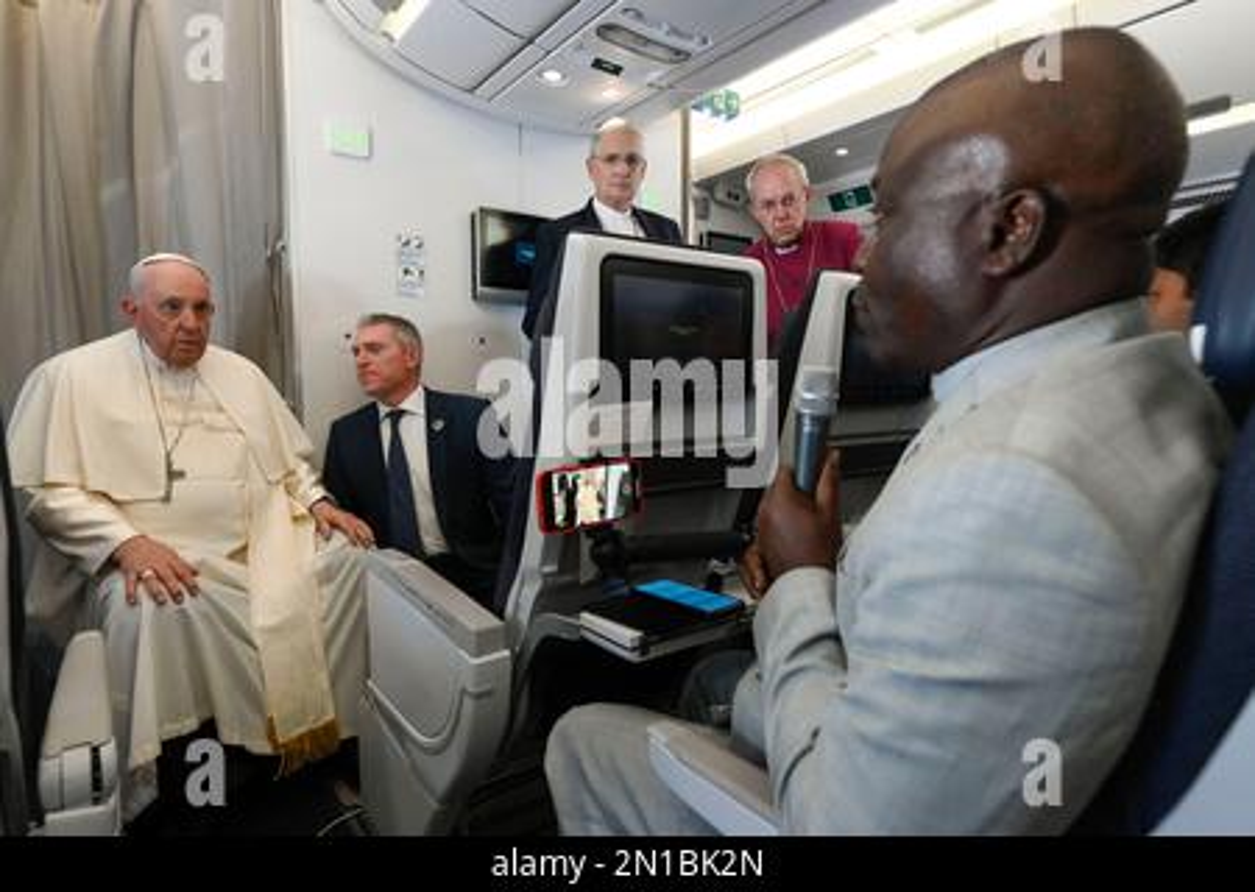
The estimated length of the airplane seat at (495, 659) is 1.088 meters.
